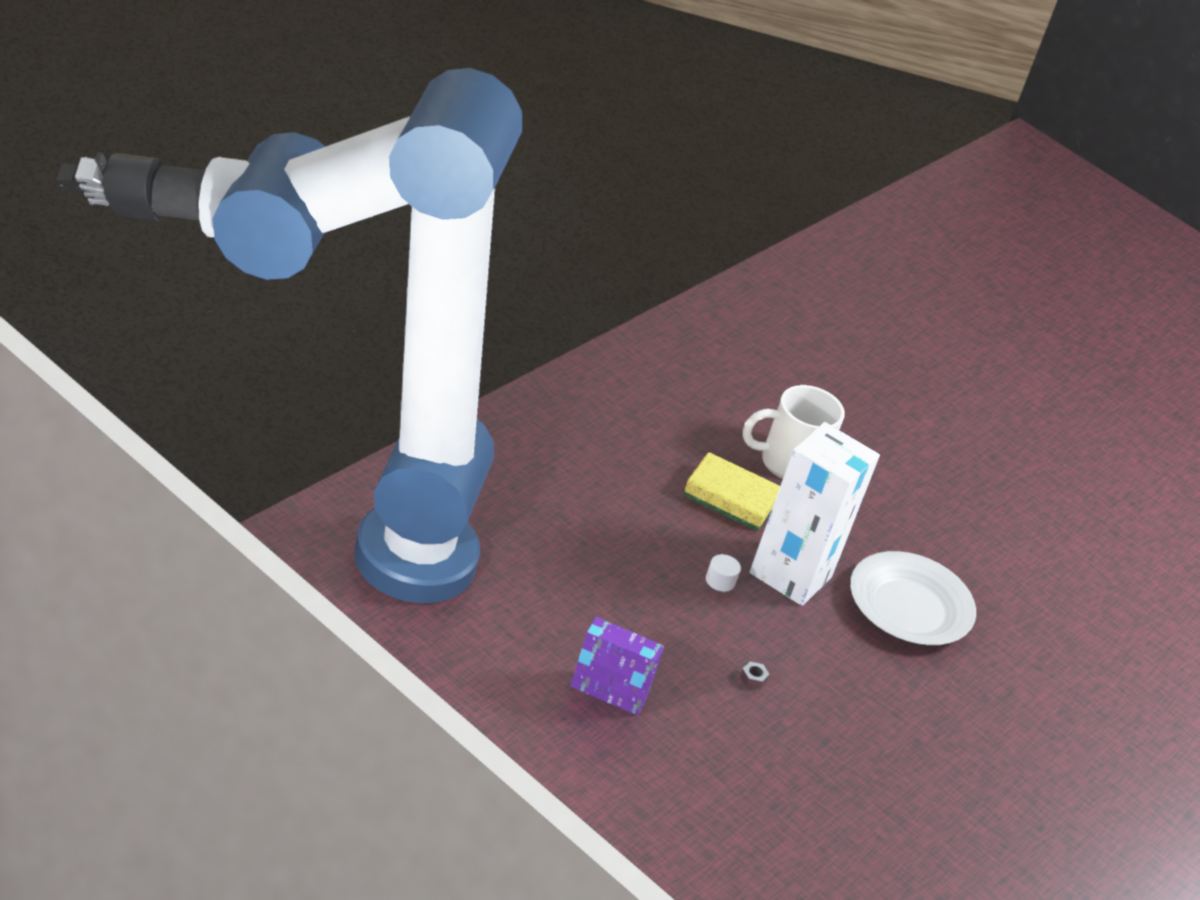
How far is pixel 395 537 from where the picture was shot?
253.9 cm

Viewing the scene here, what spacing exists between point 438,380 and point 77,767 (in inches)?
20.73

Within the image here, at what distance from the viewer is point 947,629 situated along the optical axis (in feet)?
8.82

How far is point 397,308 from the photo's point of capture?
435.6 centimetres

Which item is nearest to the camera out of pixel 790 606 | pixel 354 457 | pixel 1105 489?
pixel 790 606

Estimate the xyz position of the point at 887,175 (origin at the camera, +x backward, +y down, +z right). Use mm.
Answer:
(-5065, -584, 612)

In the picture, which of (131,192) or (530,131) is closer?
(131,192)

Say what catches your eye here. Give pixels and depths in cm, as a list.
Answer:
- nut (752,679): 255.7 cm

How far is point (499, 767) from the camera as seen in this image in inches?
68.42

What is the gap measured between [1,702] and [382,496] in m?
0.46

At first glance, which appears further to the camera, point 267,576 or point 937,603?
point 937,603

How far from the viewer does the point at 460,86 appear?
224.1 centimetres

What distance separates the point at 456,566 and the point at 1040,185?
1319 mm

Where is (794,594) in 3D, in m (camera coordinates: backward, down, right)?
(-2.679, 0.163, 0.219)

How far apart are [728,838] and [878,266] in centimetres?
107.5

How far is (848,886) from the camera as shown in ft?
7.82

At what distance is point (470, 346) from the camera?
2.38 metres

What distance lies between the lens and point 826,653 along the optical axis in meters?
2.63
